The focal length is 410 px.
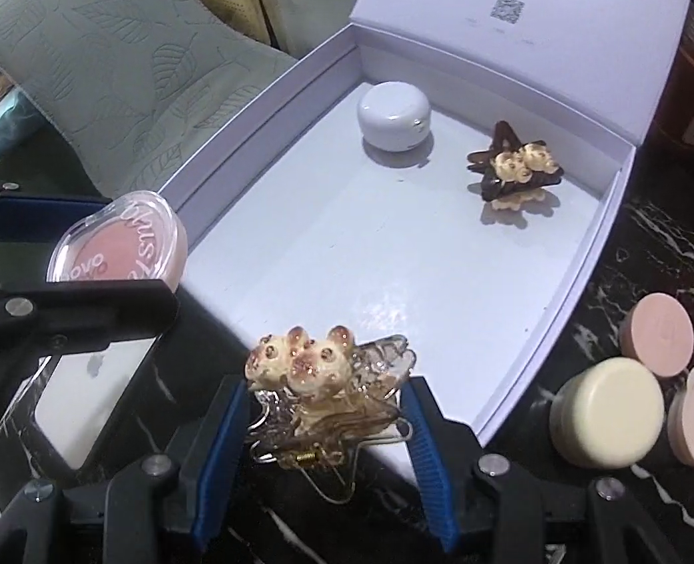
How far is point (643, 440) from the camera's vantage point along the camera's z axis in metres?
0.142

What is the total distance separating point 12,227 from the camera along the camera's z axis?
11.2 cm

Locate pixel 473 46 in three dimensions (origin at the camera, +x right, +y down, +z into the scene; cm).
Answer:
(8.5, -15.3, 22.7)

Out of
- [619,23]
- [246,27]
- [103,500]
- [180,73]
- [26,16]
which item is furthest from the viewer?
[246,27]

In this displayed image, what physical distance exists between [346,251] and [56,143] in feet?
2.651

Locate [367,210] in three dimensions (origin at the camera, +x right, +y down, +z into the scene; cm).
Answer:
(1.4, -4.6, 26.3)

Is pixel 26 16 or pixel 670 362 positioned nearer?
pixel 670 362

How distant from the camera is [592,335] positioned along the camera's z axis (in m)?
0.212

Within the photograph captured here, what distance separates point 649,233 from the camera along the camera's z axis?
0.229 meters

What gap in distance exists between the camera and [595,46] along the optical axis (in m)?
0.187

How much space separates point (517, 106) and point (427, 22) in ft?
0.279

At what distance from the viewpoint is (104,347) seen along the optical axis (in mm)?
94

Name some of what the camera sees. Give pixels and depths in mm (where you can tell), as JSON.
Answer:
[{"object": "clear star-shaped hair clip", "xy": [320, 385]}, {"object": "white phone", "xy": [94, 405], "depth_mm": 236}]

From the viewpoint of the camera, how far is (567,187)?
0.813ft

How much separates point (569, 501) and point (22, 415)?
366mm

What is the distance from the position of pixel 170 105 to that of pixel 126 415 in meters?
0.672

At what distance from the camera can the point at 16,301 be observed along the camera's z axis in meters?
0.071

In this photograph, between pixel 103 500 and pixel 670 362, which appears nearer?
pixel 103 500
